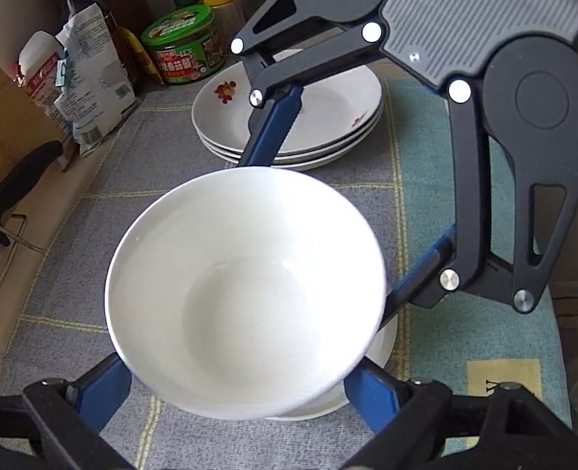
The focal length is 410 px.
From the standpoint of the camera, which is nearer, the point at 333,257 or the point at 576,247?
the point at 333,257

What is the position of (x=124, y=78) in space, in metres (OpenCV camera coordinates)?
(-0.203, -0.202, 0.466)

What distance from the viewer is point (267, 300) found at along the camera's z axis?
0.176 meters

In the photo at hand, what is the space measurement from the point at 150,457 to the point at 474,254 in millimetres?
221

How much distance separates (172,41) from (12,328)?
0.384 metres

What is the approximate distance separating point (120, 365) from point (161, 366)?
1.6 cm

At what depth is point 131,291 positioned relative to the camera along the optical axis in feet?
0.507

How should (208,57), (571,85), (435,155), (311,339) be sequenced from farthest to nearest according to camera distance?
(208,57) → (435,155) → (311,339) → (571,85)

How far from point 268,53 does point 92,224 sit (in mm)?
278

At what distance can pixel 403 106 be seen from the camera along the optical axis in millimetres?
411

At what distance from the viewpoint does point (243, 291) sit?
0.178 m

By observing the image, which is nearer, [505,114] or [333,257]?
[505,114]

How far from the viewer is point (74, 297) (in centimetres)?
31.5

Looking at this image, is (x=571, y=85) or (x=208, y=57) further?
(x=208, y=57)

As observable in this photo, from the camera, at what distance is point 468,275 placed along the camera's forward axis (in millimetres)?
129

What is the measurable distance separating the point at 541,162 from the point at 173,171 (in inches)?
13.92

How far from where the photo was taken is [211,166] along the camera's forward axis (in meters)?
0.393

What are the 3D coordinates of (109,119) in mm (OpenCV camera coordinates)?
(-217, -145, 460)

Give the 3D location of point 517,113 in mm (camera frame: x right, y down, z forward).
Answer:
(72, -38, 110)

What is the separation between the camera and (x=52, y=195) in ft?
1.364

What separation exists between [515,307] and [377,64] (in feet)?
1.410

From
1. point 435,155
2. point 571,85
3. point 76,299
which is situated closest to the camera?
point 571,85

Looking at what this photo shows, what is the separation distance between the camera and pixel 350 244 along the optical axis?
16.1cm
